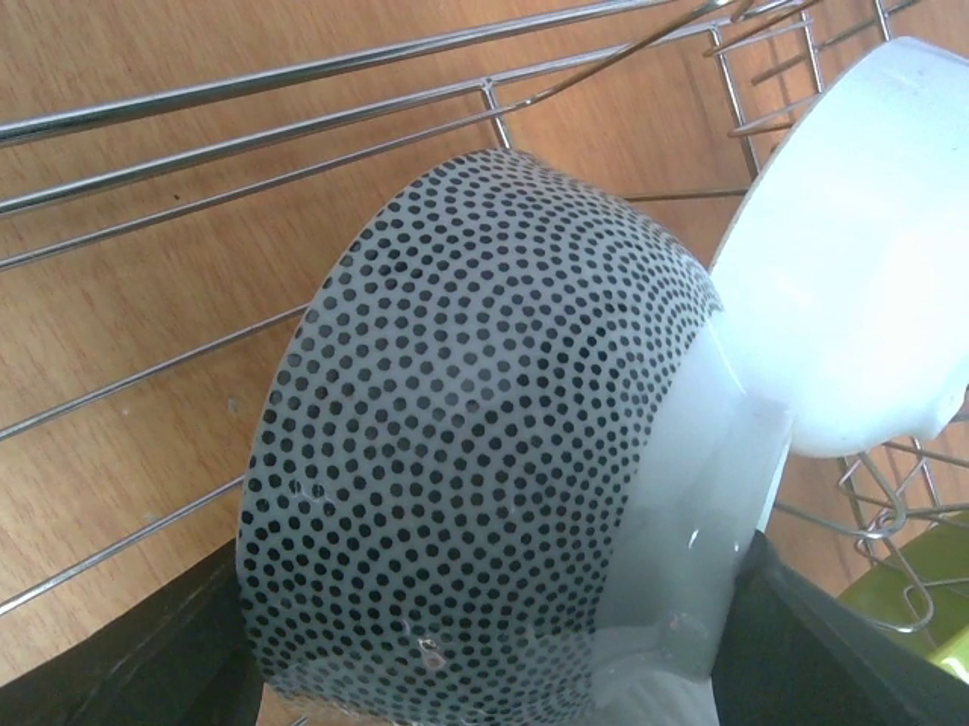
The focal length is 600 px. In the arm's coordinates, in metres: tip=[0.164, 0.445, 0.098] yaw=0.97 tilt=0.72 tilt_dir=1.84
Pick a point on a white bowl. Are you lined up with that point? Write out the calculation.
White bowl: at (865, 256)
Spot straight below the gripper: (484, 569)
Error right in the picture: about 0.074 m
Error up in the picture: about 0.056 m
Picture right, in the arm's axes = (cos(yaw), sin(yaw)) = (cos(0.97), sin(0.97)) = (0.565, 0.825)
Picture up, in the arm's axes = (-sin(yaw), cos(yaw)) = (-0.825, 0.565)
Move = error right * picture right + error up * picture up = 0.074 * (0.565, 0.825) + 0.056 * (-0.825, 0.565) = (-0.004, 0.093) m
Goal = tip + move = (0.164, 0.445) + (-0.004, 0.093) = (0.160, 0.538) m
Distance to move = sqrt((-0.004)^2 + 0.093^2) = 0.093 m
Lined up (within 0.02 m)? 0.093 >= 0.02, so no
